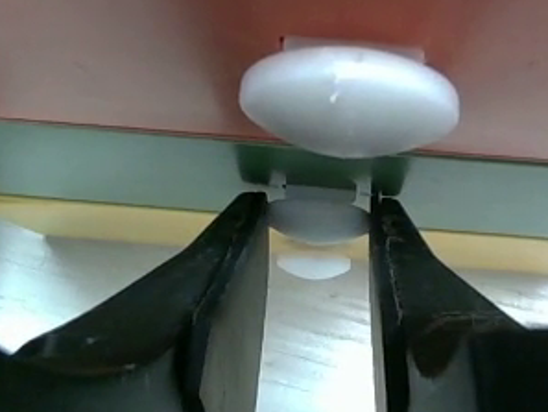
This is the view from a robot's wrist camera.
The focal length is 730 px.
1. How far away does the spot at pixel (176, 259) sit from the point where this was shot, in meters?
0.109 m
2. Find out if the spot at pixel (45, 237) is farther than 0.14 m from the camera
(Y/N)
Y
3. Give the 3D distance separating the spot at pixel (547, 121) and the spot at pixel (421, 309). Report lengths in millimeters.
31 mm
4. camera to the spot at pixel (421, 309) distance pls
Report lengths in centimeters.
8.7 cm
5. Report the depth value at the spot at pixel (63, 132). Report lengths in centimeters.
12.1 cm
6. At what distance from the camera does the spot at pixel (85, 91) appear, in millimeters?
100 mm
